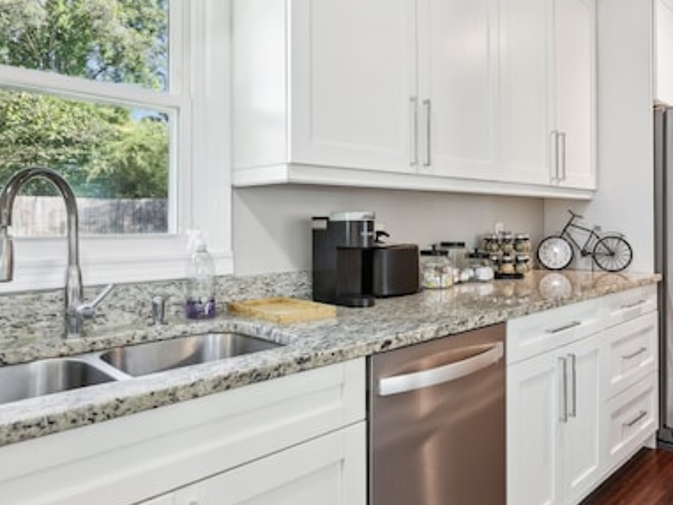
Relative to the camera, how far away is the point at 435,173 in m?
2.04

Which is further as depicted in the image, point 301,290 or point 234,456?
point 301,290

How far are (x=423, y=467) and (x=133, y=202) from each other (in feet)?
3.69

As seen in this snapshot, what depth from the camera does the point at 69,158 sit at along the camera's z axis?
1.62 m

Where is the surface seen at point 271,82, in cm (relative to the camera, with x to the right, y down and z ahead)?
(-19, -51, 169)

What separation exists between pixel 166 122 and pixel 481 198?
1670mm

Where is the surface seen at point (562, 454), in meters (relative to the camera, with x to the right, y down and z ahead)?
(0.83, 0.74, 2.03)

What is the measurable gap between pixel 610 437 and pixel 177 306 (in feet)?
6.07

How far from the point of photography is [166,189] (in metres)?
1.81

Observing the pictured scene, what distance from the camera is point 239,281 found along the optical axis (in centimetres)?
190

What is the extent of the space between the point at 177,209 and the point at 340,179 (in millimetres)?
517

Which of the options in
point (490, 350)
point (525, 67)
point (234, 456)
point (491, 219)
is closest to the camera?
point (234, 456)

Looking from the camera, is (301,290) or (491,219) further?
(491,219)

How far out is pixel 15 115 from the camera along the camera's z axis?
1.53 metres

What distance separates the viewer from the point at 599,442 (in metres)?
2.26

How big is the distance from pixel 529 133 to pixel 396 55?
3.05 feet

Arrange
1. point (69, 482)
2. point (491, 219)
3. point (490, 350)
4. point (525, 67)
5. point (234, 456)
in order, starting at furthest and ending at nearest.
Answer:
point (491, 219), point (525, 67), point (490, 350), point (234, 456), point (69, 482)

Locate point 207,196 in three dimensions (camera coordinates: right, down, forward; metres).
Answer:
(-0.41, -0.18, 1.84)

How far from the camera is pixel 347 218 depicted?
1909mm

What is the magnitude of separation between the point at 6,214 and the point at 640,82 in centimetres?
288

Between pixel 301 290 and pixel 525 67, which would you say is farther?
pixel 525 67

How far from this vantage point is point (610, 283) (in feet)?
7.88

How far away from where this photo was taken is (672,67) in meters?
2.90
